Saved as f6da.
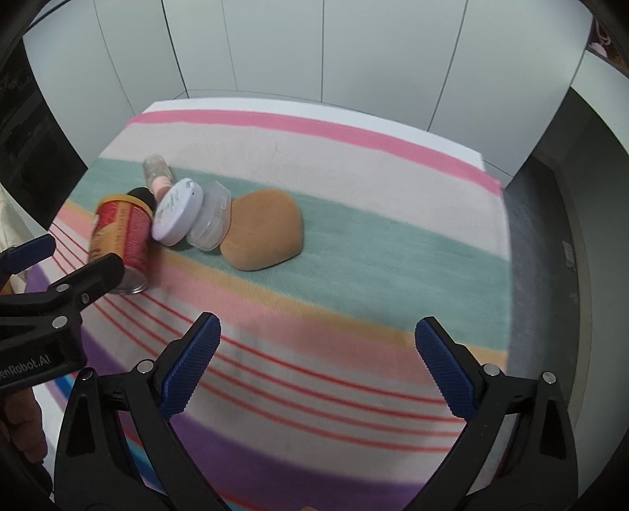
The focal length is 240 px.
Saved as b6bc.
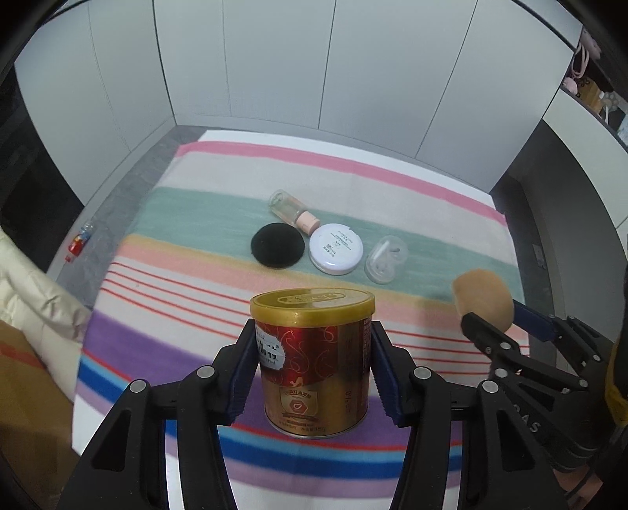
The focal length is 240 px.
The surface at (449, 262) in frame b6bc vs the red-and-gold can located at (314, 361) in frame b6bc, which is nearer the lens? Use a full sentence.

Between the surface at (449, 262) in frame b6bc and the red-and-gold can located at (314, 361) in frame b6bc, the lens is nearest to the red-and-gold can located at (314, 361) in frame b6bc.

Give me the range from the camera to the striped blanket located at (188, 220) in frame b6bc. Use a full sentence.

Looking through the camera, the striped blanket located at (188, 220) in frame b6bc is about 26.3 centimetres away.

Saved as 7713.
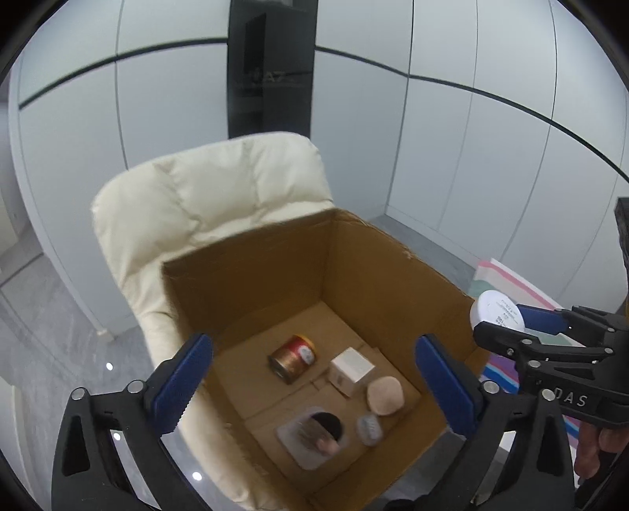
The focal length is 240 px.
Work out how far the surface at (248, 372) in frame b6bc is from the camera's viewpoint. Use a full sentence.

The surface at (248, 372) in frame b6bc lies at roughly 8.9 centimetres from the camera.

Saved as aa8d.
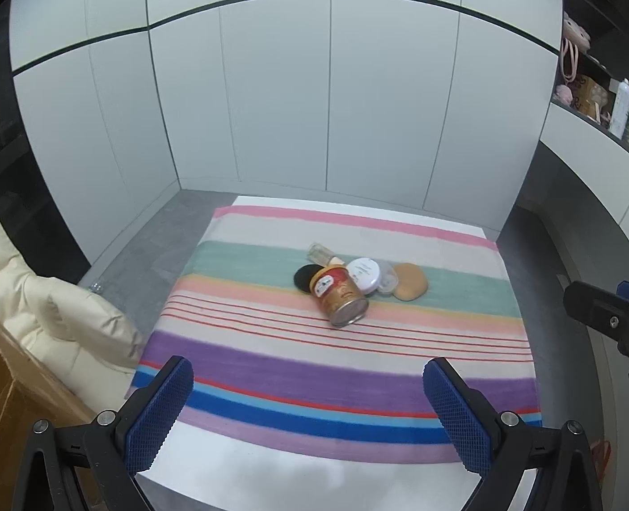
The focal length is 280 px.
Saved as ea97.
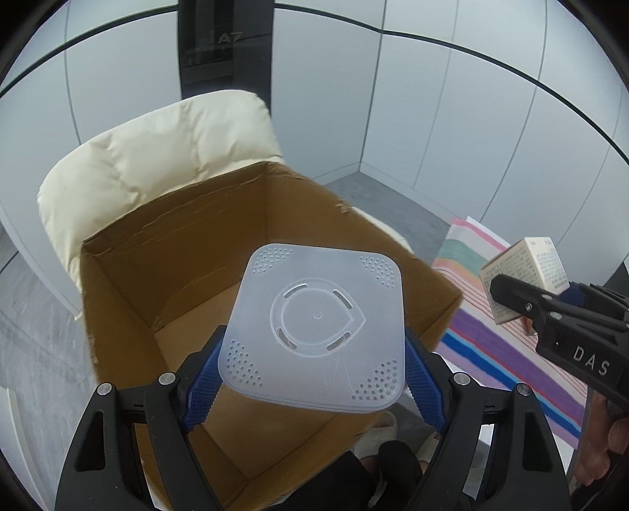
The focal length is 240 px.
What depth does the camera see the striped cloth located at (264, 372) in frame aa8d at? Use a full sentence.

The striped cloth located at (264, 372) in frame aa8d is at a depth of 30.3 centimetres.

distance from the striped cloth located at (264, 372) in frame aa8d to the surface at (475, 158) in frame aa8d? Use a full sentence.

The distance separating the striped cloth located at (264, 372) in frame aa8d and the surface at (475, 158) in frame aa8d is roughly 114.9 centimetres.

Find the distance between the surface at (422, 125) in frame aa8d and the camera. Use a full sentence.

The camera is separated from the surface at (422, 125) in frame aa8d by 96.3 centimetres.

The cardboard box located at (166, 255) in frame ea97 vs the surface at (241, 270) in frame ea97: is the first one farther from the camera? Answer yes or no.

No

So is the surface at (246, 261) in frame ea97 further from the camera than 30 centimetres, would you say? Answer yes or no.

Yes

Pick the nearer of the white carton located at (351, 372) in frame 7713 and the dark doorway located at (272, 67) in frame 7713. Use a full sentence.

Comparing the white carton located at (351, 372) in frame 7713 and the dark doorway located at (272, 67) in frame 7713, the smaller distance from the camera belongs to the white carton.

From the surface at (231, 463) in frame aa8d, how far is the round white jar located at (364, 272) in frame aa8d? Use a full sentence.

Going straight from the surface at (231, 463) in frame aa8d to the round white jar located at (364, 272) in frame aa8d covers 30.1 centimetres.

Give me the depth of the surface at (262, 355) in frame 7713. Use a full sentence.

The z-distance from the camera to the surface at (262, 355) in frame 7713 is 39.4 centimetres.

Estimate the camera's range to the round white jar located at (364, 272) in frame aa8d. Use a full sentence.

From where the picture was taken, the round white jar located at (364, 272) in frame aa8d is about 38.6 centimetres away.

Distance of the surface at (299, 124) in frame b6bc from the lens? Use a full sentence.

The range from the camera to the surface at (299, 124) in frame b6bc is 100.5 centimetres.

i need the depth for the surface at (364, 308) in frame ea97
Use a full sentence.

The surface at (364, 308) in frame ea97 is at a depth of 10.5 centimetres.

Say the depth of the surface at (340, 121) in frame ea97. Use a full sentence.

In camera coordinates, the surface at (340, 121) in frame ea97 has a depth of 117.9 centimetres.

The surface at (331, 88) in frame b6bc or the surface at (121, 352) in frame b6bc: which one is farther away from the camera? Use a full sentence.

Of the surface at (331, 88) in frame b6bc and the surface at (121, 352) in frame b6bc, the camera is farther from the surface at (331, 88) in frame b6bc.

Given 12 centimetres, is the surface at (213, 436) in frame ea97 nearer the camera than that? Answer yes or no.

No

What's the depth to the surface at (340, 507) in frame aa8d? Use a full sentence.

Along the camera's viewing axis, the surface at (340, 507) in frame aa8d is 18.9 centimetres out.

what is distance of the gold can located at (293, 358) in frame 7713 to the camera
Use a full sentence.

The depth at the gold can located at (293, 358) in frame 7713 is 34.1 centimetres.

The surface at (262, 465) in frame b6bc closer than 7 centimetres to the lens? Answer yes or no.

No

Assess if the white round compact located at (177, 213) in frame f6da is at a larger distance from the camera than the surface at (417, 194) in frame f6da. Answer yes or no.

No

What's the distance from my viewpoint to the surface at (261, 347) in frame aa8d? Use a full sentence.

The surface at (261, 347) in frame aa8d sits 32.7 centimetres from the camera.

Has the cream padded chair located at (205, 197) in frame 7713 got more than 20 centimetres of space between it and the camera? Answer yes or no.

Yes

